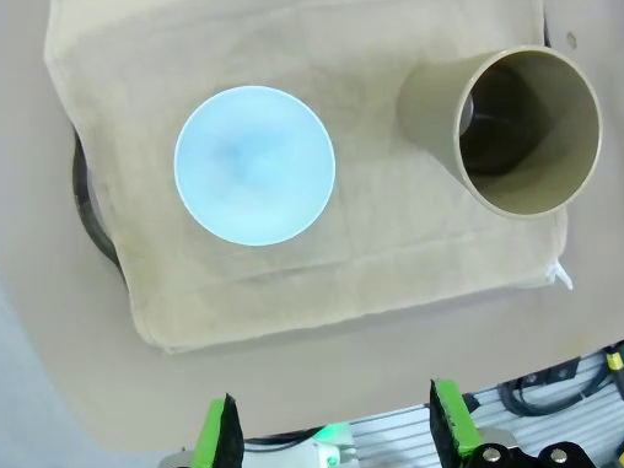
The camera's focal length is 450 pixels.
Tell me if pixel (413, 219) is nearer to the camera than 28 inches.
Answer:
yep
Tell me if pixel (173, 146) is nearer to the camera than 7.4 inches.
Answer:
nope
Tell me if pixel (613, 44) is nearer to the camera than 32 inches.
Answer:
yep
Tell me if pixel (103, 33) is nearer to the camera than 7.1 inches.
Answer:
nope
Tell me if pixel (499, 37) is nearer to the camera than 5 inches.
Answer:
nope
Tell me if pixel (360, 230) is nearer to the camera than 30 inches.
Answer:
yep
